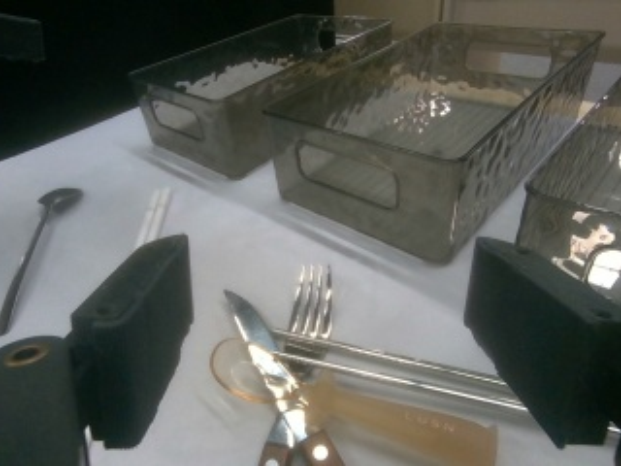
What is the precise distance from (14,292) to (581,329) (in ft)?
1.082

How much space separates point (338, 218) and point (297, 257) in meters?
0.045

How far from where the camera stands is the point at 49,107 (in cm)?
105.5

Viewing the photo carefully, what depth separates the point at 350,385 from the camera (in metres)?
0.212

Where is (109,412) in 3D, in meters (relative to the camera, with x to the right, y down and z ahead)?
(-0.033, 0.029, 0.066)

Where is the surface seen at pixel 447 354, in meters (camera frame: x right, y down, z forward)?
(0.071, 0.063, 0.221)

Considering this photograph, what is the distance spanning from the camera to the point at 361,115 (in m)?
0.402

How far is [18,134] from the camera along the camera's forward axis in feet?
3.393

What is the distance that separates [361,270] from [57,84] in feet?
3.624

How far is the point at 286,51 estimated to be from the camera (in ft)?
1.852

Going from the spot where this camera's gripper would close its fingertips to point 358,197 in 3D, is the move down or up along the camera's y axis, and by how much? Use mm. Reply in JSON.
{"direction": "up", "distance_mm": 31}

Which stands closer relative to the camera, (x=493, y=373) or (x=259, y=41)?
(x=493, y=373)

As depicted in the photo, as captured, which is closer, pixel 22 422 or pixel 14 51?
pixel 22 422

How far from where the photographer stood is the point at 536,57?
404 mm

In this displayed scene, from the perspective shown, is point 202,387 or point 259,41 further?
point 259,41

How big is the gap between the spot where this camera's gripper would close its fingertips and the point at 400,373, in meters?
0.128

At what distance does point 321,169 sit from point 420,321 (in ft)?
0.477

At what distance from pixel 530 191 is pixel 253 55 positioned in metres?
0.424

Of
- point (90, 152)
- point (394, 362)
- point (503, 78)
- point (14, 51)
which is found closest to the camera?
point (394, 362)

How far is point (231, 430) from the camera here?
19.8 centimetres

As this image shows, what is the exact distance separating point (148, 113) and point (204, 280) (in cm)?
23.4

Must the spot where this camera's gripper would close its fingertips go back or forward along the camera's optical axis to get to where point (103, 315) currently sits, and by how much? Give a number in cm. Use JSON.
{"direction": "back", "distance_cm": 4.8}

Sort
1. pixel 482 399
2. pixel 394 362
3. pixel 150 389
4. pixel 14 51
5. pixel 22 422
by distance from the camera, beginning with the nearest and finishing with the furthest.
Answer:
pixel 22 422
pixel 150 389
pixel 482 399
pixel 394 362
pixel 14 51

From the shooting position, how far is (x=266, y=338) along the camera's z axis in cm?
23.5

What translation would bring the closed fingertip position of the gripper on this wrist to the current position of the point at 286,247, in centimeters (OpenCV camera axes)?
(-2.1, 0.4, 18.9)

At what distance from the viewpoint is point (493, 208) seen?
0.999ft

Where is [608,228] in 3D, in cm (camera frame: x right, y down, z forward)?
(12.3, -0.2, 17.9)
